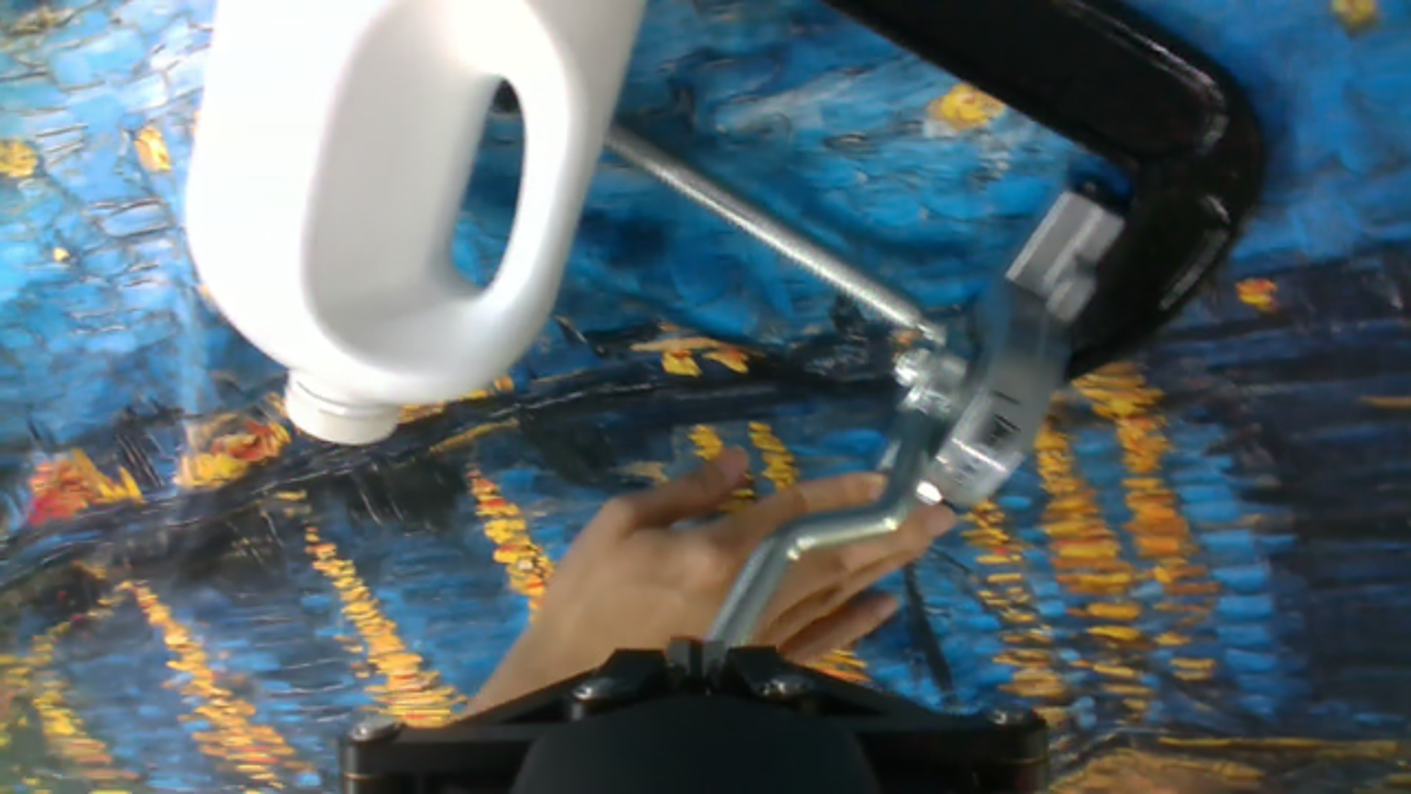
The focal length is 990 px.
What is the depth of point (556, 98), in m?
0.301
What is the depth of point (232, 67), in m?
0.295
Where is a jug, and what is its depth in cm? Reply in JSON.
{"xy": [356, 84], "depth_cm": 28.9}
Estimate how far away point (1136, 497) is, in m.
0.415
